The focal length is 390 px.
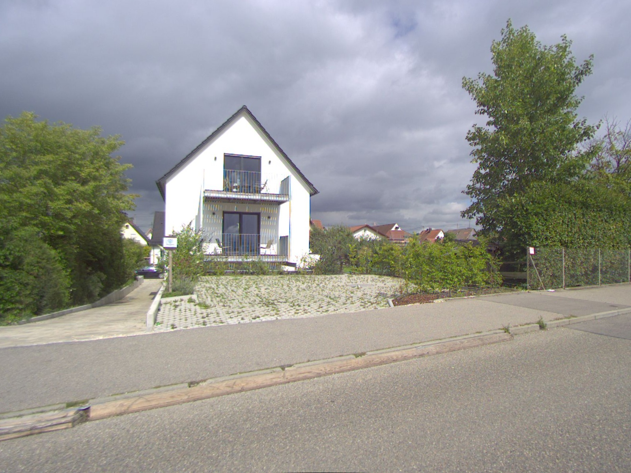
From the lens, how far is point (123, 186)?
17.6 meters

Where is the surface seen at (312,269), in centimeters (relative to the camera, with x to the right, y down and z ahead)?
(-12, 147, 1783)

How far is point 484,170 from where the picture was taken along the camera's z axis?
1549 centimetres

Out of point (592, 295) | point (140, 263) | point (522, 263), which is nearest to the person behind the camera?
point (592, 295)

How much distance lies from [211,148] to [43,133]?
772cm

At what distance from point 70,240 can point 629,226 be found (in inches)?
869

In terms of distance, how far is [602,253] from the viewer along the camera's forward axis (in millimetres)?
14036

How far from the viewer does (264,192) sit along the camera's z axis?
61.9 feet

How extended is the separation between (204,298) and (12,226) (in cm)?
707

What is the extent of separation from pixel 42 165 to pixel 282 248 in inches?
408

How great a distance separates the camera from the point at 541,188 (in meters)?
12.6

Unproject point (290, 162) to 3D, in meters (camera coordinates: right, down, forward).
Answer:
(-1.34, -3.87, 21.19)

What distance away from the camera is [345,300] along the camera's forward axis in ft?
29.5

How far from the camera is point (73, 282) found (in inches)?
647

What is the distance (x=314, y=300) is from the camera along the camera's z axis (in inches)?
343

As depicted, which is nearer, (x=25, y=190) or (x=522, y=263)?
(x=522, y=263)

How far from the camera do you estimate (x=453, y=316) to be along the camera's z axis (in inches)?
273

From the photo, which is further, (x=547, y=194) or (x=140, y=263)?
(x=140, y=263)

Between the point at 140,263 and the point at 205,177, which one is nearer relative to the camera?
the point at 205,177

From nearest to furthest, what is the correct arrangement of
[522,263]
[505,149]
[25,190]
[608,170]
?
[522,263] → [25,190] → [505,149] → [608,170]

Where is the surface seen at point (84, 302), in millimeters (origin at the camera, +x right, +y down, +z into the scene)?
(-9789, 2703, 16717)

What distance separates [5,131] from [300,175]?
12.5 m

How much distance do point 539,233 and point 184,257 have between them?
10.7 meters
